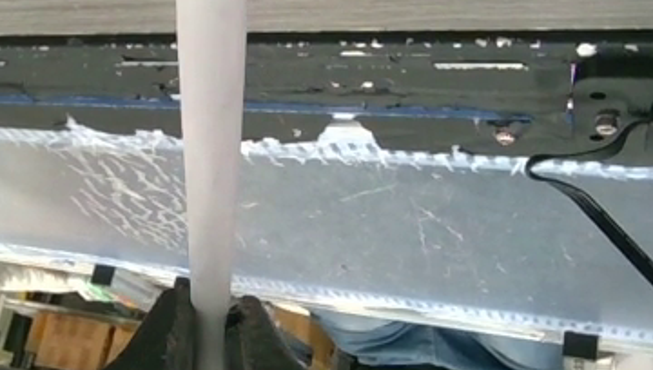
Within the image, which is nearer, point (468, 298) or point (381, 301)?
point (468, 298)

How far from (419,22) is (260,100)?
0.125 m

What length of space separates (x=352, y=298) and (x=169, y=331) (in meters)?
0.740

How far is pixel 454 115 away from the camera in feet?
1.311

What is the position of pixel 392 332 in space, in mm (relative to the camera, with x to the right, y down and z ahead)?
(96, 224, 1204)

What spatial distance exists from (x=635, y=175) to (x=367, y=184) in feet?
0.517

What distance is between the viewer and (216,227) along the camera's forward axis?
11.8 centimetres

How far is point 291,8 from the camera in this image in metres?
0.338

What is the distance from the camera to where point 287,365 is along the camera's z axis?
0.099 metres

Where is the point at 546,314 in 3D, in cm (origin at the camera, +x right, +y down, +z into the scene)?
(19.8, 11.9, 74.6)

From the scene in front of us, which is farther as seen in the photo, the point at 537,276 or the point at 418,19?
the point at 537,276

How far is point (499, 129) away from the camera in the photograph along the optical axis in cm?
39.9

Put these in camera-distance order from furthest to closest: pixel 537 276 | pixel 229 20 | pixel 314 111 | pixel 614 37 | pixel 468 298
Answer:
pixel 468 298
pixel 537 276
pixel 314 111
pixel 614 37
pixel 229 20

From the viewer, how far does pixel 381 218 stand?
22.73 inches

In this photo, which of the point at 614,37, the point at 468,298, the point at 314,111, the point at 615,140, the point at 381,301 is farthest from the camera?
the point at 381,301

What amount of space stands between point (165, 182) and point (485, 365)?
2.276ft

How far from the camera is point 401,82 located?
0.384 metres

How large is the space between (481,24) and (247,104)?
0.153 meters

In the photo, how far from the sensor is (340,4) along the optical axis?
1.077 ft

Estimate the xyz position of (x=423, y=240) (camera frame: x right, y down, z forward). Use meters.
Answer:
(0.070, 0.042, 0.603)

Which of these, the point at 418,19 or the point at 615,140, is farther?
the point at 615,140

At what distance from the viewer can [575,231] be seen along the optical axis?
52.6 cm

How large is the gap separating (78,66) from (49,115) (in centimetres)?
8.3
